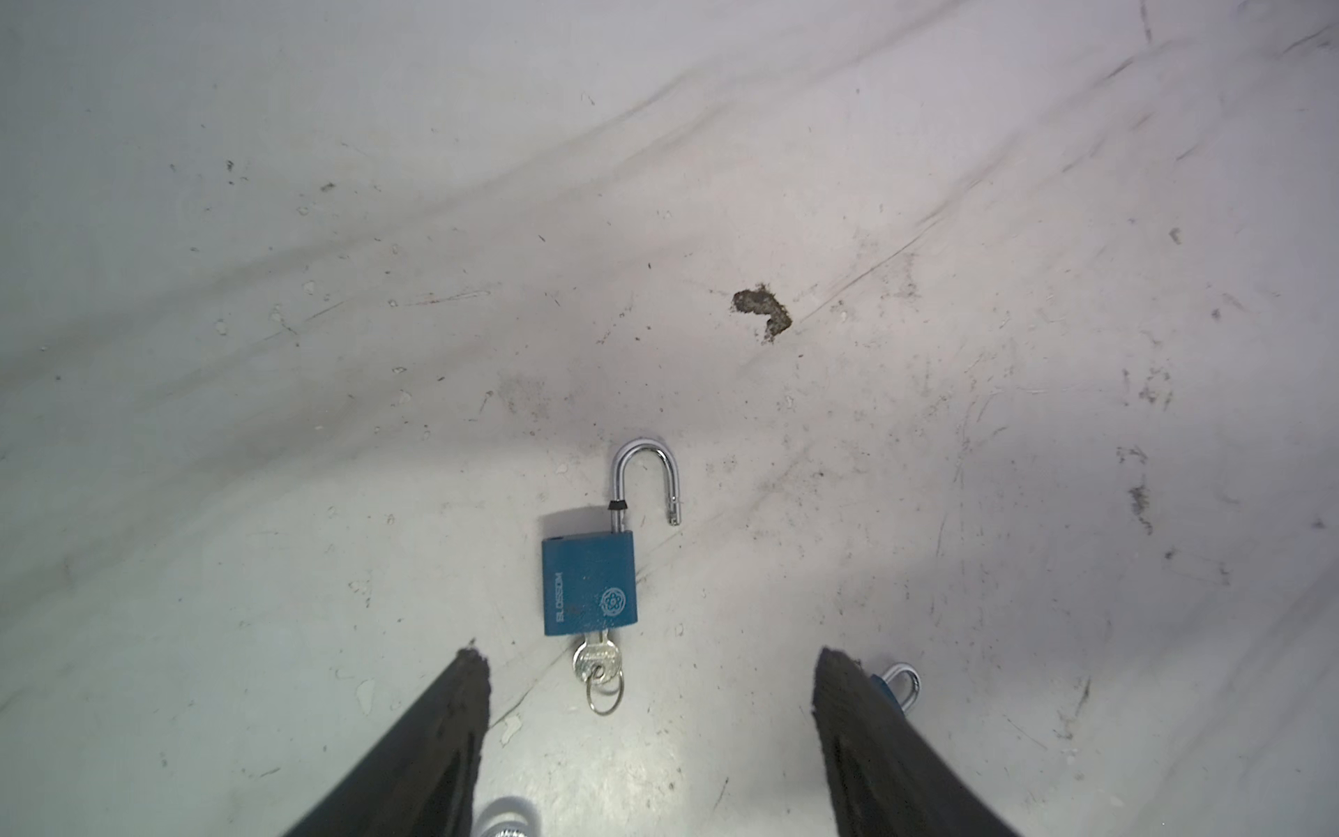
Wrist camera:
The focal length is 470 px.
[request] 0.6 inches wide hole, the blue rectangular metal padlock near (588, 562) pass or not
Options: Yes | No
[reply] No
[request] Depth reading at the blue rectangular metal padlock near (588, 562)?
Options: 14 inches | 7 inches | 4 inches
[reply] 7 inches
